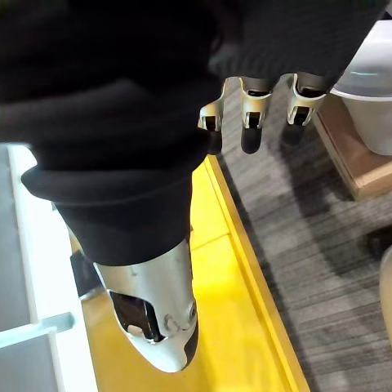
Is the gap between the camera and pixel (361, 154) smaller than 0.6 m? Yes
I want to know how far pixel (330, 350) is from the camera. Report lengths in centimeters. 51.5
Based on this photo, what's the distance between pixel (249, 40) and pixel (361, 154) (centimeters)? 39.6
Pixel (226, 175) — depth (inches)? 28.4
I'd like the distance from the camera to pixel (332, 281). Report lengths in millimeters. 533
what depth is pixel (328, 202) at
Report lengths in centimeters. 56.1
